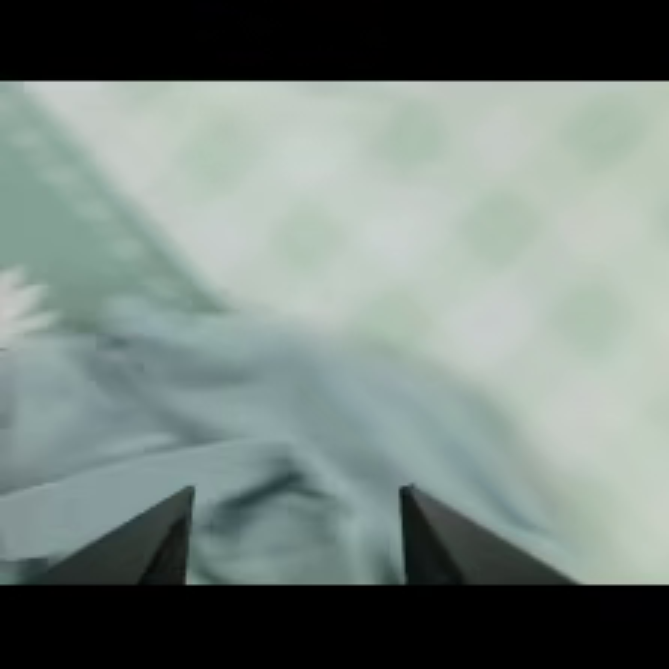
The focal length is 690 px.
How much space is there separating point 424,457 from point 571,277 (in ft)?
0.425

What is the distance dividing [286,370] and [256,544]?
9.8cm

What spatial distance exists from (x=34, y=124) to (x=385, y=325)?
25.6cm

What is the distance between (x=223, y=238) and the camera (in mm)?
410

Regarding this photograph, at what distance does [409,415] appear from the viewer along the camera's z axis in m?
0.383

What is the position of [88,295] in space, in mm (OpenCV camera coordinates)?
(-148, -24, 409)

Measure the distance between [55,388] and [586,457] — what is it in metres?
0.297

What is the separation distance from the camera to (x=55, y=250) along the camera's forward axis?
415 mm

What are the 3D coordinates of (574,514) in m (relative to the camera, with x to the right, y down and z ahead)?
(0.129, 0.097, 0.375)

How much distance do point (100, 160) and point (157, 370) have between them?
14.0cm

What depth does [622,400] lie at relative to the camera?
1.257 ft

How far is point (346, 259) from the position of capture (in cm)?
40.2

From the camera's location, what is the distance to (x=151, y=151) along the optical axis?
1.386ft

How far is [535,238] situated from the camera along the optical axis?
398 mm

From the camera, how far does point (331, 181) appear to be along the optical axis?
1.349 ft

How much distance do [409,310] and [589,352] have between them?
0.329 ft

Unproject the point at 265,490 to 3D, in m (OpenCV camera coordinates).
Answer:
(-0.038, 0.086, 0.372)

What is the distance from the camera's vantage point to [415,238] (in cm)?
40.2
